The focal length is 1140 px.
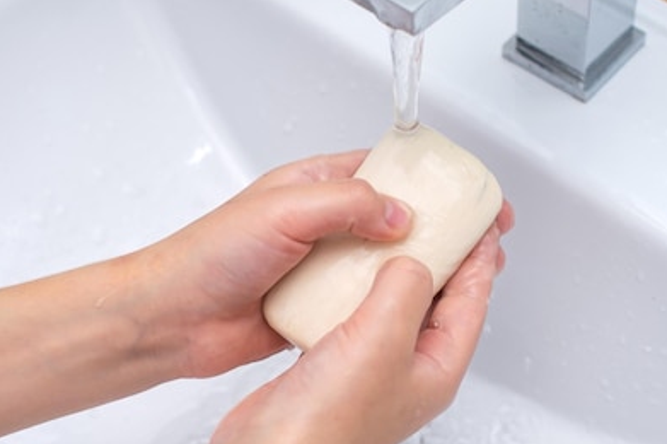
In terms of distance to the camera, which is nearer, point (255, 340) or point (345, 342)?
point (345, 342)

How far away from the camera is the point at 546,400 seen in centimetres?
64

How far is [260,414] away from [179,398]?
21 centimetres

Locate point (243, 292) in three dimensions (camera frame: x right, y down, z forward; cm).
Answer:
(-4, 3, 55)

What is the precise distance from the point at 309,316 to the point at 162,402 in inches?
7.2

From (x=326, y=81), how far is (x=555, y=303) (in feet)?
0.61

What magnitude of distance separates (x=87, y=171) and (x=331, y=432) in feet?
1.07

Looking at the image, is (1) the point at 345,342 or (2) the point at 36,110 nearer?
(1) the point at 345,342

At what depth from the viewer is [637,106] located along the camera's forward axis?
1.94 ft

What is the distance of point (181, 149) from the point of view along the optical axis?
2.45 feet

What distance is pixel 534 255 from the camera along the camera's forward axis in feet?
2.01

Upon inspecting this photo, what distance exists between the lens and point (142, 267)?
569mm

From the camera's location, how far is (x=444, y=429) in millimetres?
649

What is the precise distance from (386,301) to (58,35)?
348mm

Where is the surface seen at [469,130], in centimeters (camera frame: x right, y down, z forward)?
(7, -5, 60)

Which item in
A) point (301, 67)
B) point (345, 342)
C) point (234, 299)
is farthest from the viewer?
point (301, 67)

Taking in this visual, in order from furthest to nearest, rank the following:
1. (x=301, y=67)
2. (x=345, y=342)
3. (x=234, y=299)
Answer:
(x=301, y=67), (x=234, y=299), (x=345, y=342)

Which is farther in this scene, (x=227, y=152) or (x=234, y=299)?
(x=227, y=152)

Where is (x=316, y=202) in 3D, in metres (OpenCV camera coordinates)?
(-0.01, -0.01, 0.50)

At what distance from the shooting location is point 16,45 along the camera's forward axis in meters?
0.70

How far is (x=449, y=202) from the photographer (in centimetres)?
52

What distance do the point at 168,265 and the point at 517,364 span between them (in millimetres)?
215

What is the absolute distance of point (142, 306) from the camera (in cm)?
57
